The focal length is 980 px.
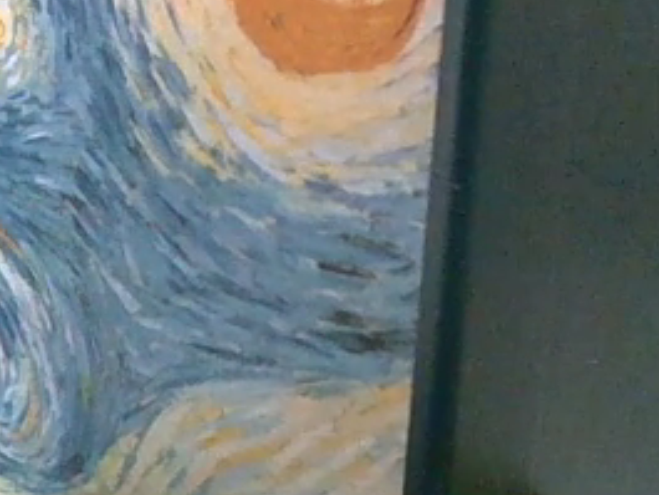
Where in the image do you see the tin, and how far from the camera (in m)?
(8, 110), 0.092 m

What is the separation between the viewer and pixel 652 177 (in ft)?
0.333

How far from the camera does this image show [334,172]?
0.238 ft

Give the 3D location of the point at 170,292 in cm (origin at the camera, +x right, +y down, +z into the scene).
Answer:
(-1.4, 0.4, 8.3)

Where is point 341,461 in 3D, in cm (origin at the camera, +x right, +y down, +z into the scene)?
(0.1, 1.6, 7.6)

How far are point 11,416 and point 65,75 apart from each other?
35mm

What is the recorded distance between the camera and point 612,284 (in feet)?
0.316

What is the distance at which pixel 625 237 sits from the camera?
9.8 centimetres

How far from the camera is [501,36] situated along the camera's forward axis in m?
0.067

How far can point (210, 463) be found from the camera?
0.083 metres

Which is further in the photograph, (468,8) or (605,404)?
(605,404)

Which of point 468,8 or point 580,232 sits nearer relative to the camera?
point 468,8

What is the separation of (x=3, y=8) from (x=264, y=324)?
41mm

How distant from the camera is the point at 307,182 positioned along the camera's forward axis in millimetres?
74

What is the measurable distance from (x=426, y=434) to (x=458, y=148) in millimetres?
21

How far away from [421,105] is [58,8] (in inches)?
1.49

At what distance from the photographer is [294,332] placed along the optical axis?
0.252 feet
